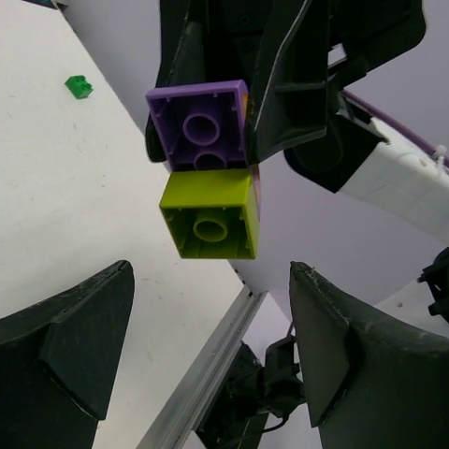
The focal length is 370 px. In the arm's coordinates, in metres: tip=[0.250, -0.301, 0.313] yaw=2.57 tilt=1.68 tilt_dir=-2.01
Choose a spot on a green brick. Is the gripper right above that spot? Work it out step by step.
Green brick: pixel (208, 208)
Going straight down, the gripper lands at: (209, 269)
Offset right in the picture ≈ -0.021 m
Offset up in the picture ≈ 0.007 m
Picture right, in the arm's axes = (cos(yaw), sin(yaw)) = (cos(2.57), sin(2.57)) = (-0.841, 0.541)
Picture up, in the arm's axes = (-sin(yaw), cos(yaw)) = (-0.541, -0.841)
Move = offset right × picture right + offset up × picture up = -0.021 × (-0.841, 0.541) + 0.007 × (-0.541, -0.841) = (0.014, -0.017) m
Target = tip + move = (0.250, -0.301) + (0.014, -0.017) = (0.264, -0.318) m
Length of the move = √(0.014² + (-0.017)²) = 0.022 m
Lined up (within 0.02 m)? 0.022 ≥ 0.02, so no
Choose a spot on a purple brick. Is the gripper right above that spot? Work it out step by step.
Purple brick: pixel (197, 117)
Going straight down, the gripper lands at: (209, 269)
Offset right in the picture ≈ -0.043 m
Offset up in the picture ≈ 0.027 m
Picture right, in the arm's axes = (cos(yaw), sin(yaw)) = (cos(2.57), sin(2.57)) = (-0.841, 0.541)
Picture up, in the arm's axes = (-sin(yaw), cos(yaw)) = (-0.541, -0.841)
Move = offset right × picture right + offset up × picture up = -0.043 × (-0.841, 0.541) + 0.027 × (-0.541, -0.841) = (0.022, -0.046) m
Target = tip + move = (0.250, -0.301) + (0.022, -0.046) = (0.272, -0.347) m
Length of the move = √(0.022² + (-0.046)²) = 0.051 m
Lined up (within 0.02 m)? 0.051 ≥ 0.02, so no
